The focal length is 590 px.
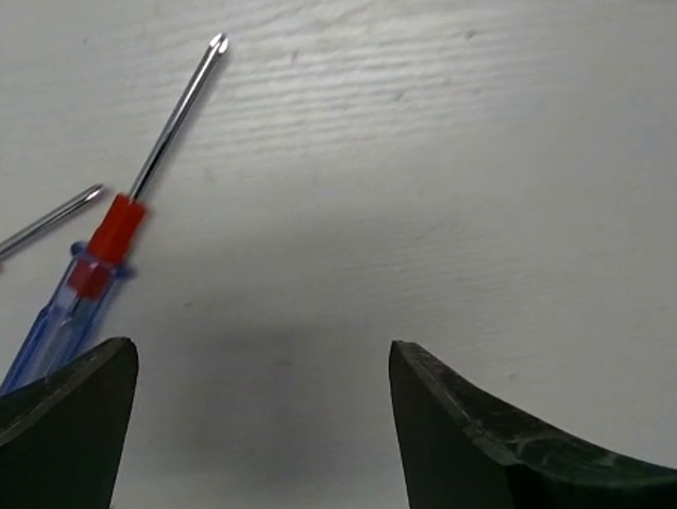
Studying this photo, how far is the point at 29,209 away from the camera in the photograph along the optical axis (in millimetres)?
226

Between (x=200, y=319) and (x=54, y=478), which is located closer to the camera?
(x=54, y=478)

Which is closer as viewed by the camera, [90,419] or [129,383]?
[90,419]

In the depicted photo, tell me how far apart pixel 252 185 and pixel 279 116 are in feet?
0.093

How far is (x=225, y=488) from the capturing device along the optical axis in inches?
9.87

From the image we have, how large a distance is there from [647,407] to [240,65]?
0.725ft

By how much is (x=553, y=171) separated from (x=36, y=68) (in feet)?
0.671

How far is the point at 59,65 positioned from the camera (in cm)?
21.9

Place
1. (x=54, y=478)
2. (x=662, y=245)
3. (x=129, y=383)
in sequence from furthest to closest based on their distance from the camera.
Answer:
(x=662, y=245) → (x=129, y=383) → (x=54, y=478)

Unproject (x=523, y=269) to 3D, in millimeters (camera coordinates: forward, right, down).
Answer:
(247, 74, 6)

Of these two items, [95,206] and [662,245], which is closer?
[95,206]

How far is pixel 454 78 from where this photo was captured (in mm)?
234

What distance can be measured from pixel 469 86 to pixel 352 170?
54 mm

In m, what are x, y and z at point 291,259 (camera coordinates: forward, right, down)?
(0.238, -0.019, 0.002)

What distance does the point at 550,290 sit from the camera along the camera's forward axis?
249 mm

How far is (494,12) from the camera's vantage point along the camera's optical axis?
0.759 feet

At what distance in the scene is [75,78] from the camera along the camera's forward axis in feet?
0.724

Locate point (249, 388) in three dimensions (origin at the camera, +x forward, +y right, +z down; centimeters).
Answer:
(24.5, -3.8, 5.7)

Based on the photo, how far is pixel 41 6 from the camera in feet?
0.708

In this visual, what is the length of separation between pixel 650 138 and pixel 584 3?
0.058 metres

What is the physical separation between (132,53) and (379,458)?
194mm

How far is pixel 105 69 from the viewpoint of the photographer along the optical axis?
0.726 ft

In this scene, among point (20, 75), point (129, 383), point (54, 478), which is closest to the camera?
point (54, 478)
